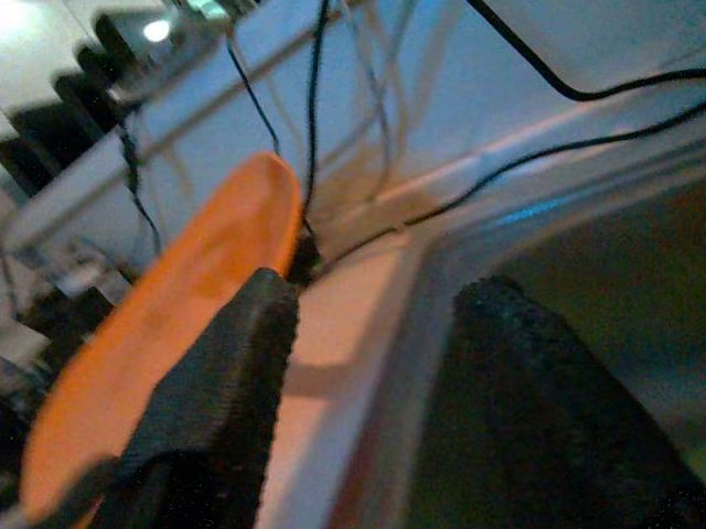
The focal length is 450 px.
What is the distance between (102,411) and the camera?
25.5cm

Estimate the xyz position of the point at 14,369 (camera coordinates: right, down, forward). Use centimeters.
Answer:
(-42.6, 13.8, 55.0)

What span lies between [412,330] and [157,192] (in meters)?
0.385

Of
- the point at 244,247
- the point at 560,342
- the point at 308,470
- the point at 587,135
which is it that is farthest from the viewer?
the point at 587,135

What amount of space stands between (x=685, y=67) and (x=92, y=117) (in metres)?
0.649

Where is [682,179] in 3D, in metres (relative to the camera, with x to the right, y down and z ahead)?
(0.210, -0.052, 0.279)

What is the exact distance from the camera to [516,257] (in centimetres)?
31.6

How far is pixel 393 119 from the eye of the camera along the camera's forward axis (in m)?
0.404

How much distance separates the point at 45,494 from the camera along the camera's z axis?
0.676 ft

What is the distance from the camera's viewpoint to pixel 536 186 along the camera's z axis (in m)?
0.366

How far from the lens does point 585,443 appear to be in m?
0.061

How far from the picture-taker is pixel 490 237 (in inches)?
13.57

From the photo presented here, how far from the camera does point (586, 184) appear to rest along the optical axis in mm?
329

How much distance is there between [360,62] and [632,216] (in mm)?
248

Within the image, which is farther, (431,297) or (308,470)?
(431,297)

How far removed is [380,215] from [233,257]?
7.78 inches

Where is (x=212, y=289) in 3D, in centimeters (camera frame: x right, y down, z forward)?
(-9.4, 1.9, 29.1)

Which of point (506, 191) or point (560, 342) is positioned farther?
point (506, 191)

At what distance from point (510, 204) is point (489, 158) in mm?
56

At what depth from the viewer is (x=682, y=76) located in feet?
1.051

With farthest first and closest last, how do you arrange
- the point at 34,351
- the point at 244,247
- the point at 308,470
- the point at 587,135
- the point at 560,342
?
the point at 34,351 > the point at 587,135 > the point at 244,247 > the point at 308,470 > the point at 560,342

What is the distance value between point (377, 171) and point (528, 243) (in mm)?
175

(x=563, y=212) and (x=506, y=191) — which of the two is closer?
(x=563, y=212)
